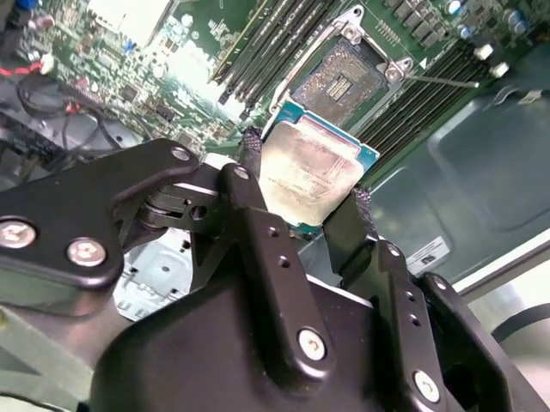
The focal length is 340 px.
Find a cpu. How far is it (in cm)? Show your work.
Location: (314, 167)
Edges: (262, 139), (345, 196)
Apparent span = √((345 − 262)² + (196 − 139)²) = 101 px
Physical span ≈ 4.3 cm
Distance = focal length × physical span / apparent span = 340 × 4.3 / 101 = 14.5 cm
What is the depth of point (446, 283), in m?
0.115
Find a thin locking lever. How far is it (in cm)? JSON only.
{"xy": [438, 81], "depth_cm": 26.7}
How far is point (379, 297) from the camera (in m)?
0.095
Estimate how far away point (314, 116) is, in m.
0.138
